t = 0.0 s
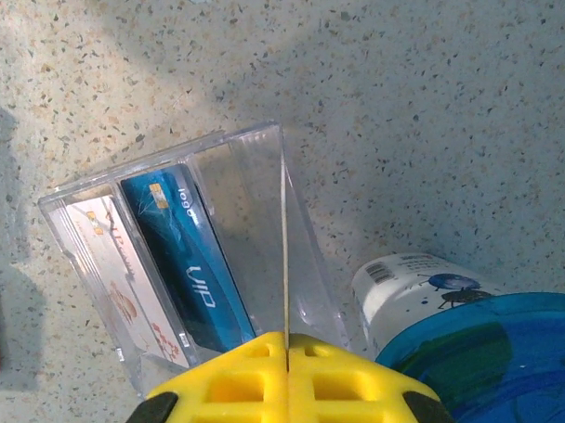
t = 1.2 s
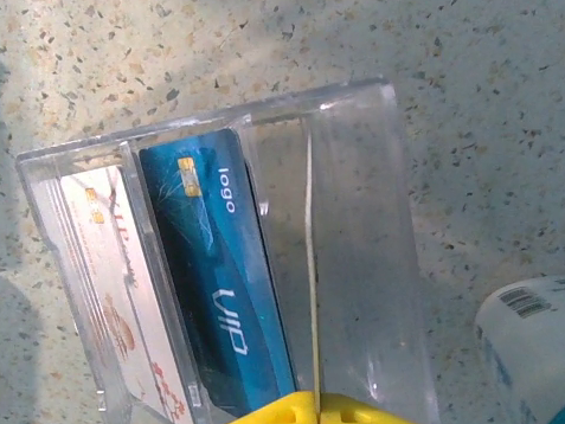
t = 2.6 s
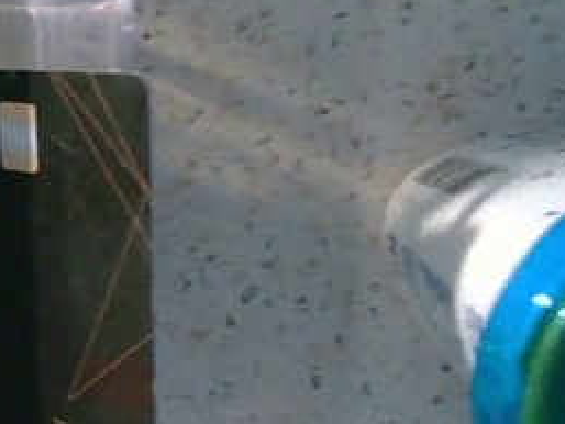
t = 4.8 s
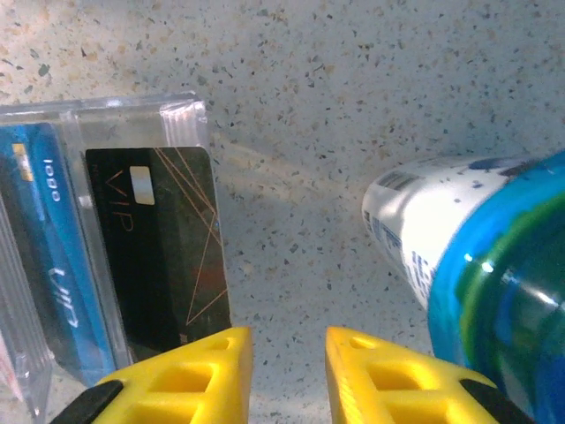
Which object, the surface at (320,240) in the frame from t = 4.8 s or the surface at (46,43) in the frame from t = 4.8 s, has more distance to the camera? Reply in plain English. That would be the surface at (320,240) in the frame from t = 4.8 s.
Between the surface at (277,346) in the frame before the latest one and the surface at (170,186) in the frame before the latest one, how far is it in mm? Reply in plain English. The distance is about 47mm.
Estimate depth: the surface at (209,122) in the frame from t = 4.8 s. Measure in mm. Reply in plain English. Its depth is about 143mm.
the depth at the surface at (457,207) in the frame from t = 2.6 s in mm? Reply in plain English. I'd estimate 165mm.
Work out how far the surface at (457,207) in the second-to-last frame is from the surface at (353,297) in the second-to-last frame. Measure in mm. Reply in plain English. Somewhere around 50mm.
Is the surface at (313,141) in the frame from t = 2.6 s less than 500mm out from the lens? Yes
